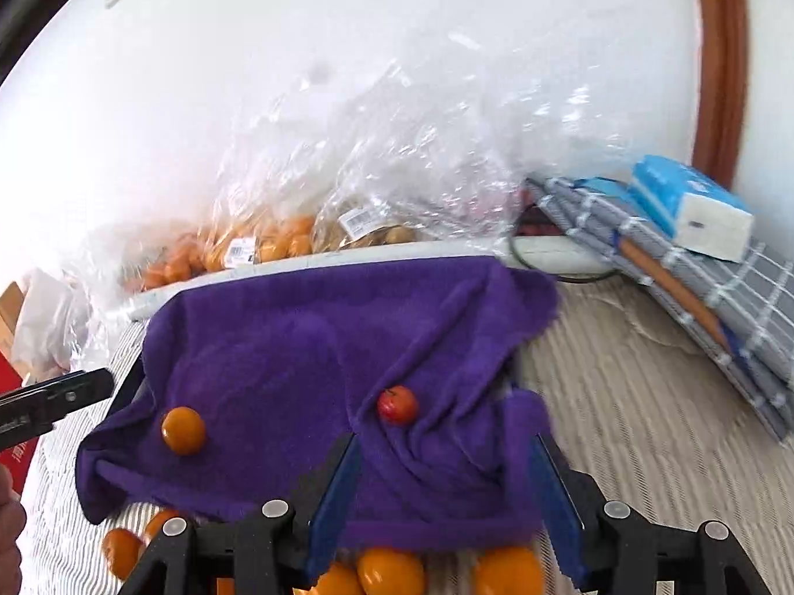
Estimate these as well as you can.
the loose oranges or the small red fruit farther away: small red fruit
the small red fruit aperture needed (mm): 24
